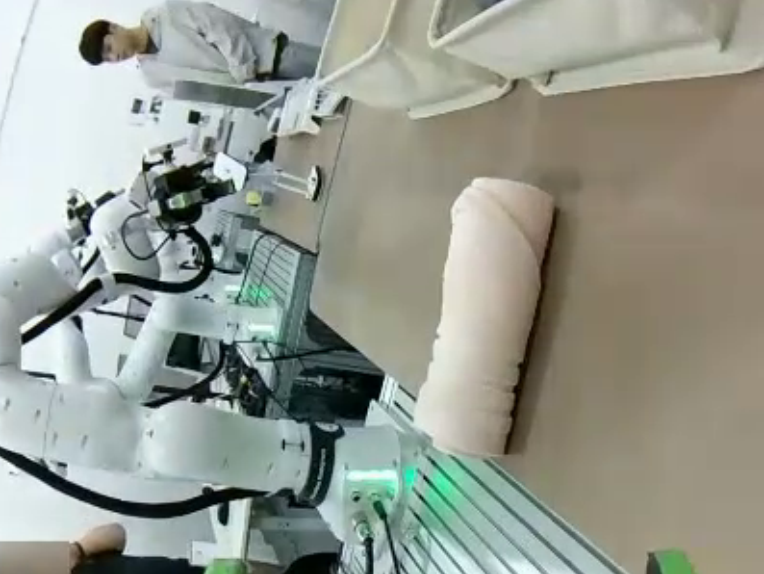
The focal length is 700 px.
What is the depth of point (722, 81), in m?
0.390
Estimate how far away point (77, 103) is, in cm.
377.9
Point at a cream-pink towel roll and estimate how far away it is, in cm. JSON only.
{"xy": [501, 218], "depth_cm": 51.3}
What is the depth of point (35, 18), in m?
3.475
